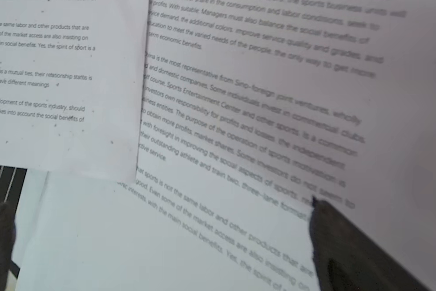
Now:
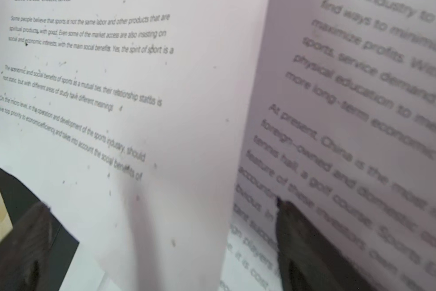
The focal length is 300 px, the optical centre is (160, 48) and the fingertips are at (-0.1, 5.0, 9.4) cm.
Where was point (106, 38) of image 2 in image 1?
[30, 37]
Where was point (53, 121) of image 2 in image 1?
out of view
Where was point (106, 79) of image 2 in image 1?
[36, 66]
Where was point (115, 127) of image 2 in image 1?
[55, 96]
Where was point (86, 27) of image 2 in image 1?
[5, 28]
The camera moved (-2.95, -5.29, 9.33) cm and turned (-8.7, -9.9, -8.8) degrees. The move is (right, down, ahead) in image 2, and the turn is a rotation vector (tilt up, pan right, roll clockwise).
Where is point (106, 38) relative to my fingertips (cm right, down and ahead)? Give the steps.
Match in image 1: (30, 37)
Lens distortion: small
With the camera's turn undone = (30, 37) rotated by (8.7, 9.9, 8.8) degrees = (92, -23)
Shift in y = -23 − 38 = -61 px
Pixels from centre = -23 − 48 = -71 px
Depth = (focal length × move down − pixels from centre × move ahead) ÷ shift = (300 × (-5.29) − (-71) × 9.33) ÷ (-61) = (-1587 − (-662.43)) ÷ (-61) = -924.57 ÷ (-61) = 15.2 cm
Right of the camera = (x − centre x) × depth ÷ focal length = (106 − 160) × 15.2 ÷ 300 = -2.7 cm
Down from the camera = (y − centre y) × depth ÷ focal length = (38 − 48) × 15.2 ÷ 300 = -0.5 cm
Offset = (right, down, depth) − fingertips = (-2.7, -0.5, 15.2) − (-0.1, 5.0, 9.4) = (-2.6, -5.5, 5.8) cm
Would the fingertips close on that exact spot? no
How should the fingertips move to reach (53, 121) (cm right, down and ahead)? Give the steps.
Match in image 1: out of view, so can't triangulate
Estimated depth ≈ 15.9 cm
Right of the camera ≈ -5.7 cm
Down from the camera ≈ 3.6 cm
Offset = (right, down, depth) − fingertips = (-5.7, 3.6, 15.9) − (-0.1, 5.0, 9.4) = (-5.6, -1.4, 6.5) cm
Would the fingertips close on that exact spot? no
